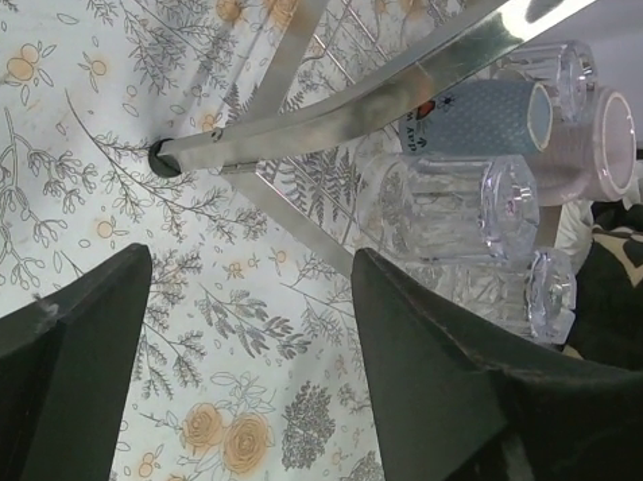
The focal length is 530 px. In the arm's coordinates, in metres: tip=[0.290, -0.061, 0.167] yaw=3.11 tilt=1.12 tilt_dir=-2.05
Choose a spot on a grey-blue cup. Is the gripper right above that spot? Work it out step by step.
Grey-blue cup: at (487, 117)
Going straight down, the gripper lands at: (43, 247)
Gap right in the picture ≈ 0.244 m
Gap up in the picture ≈ 0.083 m
Picture right, in the arm's axes = (cos(yaw), sin(yaw)) = (cos(3.11), sin(3.11)) = (-1.000, 0.032)
Picture up, in the arm's axes = (-sin(yaw), cos(yaw)) = (-0.032, -1.000)
Move = gap right * picture right + gap up * picture up = 0.244 * (-1.000, 0.032) + 0.083 * (-0.032, -1.000) = (-0.247, -0.075) m
Target = tip + move = (0.290, -0.061) + (-0.247, -0.075) = (0.043, -0.136) m
Distance to move = sqrt((-0.247)^2 + (-0.075)^2) = 0.258 m
Lined up (within 0.02 m)? 0.258 >= 0.02, so no
